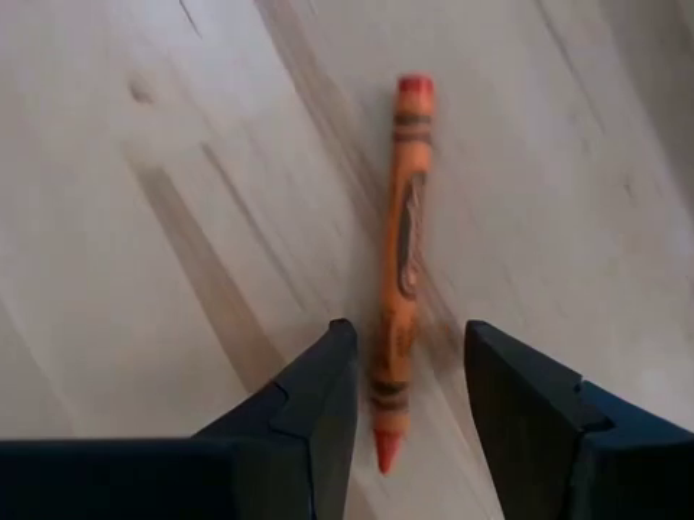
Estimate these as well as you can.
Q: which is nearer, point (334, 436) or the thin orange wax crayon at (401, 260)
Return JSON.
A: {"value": "point (334, 436)"}
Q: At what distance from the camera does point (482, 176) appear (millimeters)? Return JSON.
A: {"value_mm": 110}
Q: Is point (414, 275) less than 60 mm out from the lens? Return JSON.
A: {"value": false}
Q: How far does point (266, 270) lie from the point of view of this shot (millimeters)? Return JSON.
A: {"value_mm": 115}
